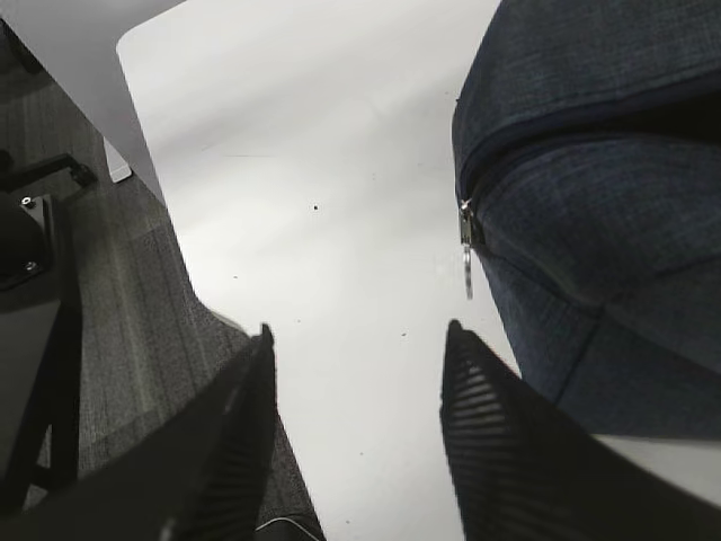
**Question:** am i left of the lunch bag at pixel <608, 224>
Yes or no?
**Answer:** yes

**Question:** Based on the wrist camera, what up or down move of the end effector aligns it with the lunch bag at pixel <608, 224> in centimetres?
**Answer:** 1.6 up

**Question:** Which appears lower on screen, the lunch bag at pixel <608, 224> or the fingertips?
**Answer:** the fingertips

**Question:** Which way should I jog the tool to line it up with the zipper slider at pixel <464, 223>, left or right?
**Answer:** right

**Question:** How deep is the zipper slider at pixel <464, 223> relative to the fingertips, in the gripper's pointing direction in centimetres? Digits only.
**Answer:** 10.3

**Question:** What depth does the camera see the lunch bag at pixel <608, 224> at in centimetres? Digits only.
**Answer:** 15.3

